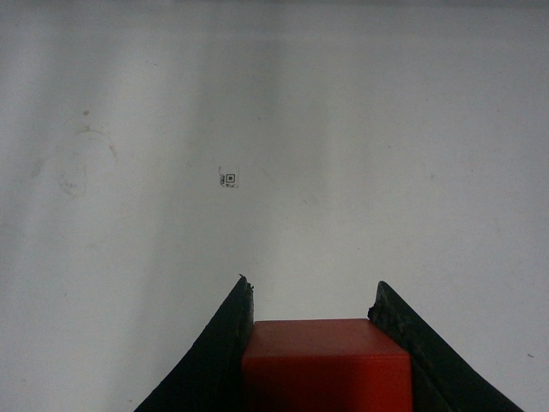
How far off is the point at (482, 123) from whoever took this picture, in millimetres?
294

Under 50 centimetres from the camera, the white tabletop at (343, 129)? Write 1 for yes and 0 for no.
1

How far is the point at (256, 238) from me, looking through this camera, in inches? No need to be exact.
11

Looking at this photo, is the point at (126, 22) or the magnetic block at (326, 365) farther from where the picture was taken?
point at (126, 22)

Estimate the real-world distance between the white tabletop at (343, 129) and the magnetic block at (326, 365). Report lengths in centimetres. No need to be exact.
25

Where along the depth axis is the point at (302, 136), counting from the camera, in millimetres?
297

